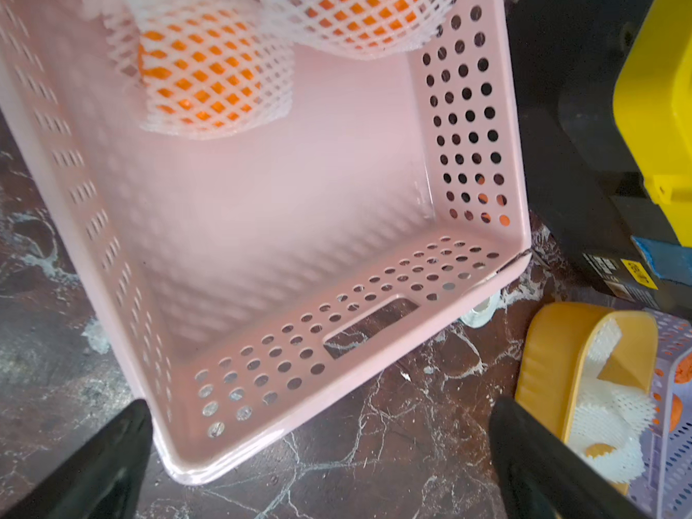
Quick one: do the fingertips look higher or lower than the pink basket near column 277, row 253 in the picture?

lower

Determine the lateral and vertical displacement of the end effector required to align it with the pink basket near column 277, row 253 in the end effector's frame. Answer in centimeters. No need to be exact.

left by 3 cm and down by 5 cm

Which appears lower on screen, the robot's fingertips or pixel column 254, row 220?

the robot's fingertips

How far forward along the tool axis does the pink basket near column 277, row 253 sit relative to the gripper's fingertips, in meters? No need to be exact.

about 0.15 m

